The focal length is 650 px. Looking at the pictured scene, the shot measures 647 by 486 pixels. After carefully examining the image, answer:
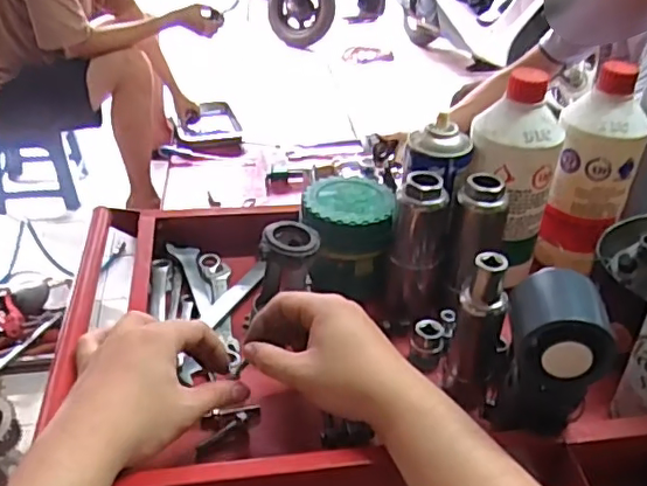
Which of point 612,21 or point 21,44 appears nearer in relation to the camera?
point 612,21

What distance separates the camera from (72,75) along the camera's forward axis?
197.9 cm

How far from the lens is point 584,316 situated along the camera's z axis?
15.91 inches

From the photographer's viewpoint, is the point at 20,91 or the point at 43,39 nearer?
the point at 43,39

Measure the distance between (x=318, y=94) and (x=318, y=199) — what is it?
202.0 cm

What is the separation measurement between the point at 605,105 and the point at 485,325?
0.273 metres

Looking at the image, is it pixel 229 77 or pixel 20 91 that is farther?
pixel 229 77

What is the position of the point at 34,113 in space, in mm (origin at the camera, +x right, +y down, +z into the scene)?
(-917, -409, 2057)

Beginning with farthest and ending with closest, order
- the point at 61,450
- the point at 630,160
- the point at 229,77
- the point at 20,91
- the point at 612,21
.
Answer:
the point at 229,77, the point at 20,91, the point at 612,21, the point at 630,160, the point at 61,450

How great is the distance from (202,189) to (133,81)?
36.7 centimetres

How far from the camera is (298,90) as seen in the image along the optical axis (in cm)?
262.3

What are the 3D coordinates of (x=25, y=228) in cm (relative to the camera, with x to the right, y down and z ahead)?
(-88.6, -4.3, 192.6)

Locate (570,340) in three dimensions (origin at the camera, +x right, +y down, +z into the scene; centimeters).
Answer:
(15.4, 6.1, 40.4)

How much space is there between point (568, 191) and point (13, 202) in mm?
1973

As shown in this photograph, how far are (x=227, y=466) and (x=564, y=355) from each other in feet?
0.763

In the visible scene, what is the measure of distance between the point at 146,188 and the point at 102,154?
0.483 metres

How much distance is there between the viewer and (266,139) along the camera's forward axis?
7.378 feet

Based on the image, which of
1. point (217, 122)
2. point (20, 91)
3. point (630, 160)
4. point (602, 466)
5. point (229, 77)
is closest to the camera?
point (602, 466)

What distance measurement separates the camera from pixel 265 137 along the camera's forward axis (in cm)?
226.0

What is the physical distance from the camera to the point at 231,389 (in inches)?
19.65

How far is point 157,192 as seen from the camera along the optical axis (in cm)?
208.7

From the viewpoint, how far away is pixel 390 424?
42.8 centimetres

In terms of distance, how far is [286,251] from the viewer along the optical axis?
1.845 ft
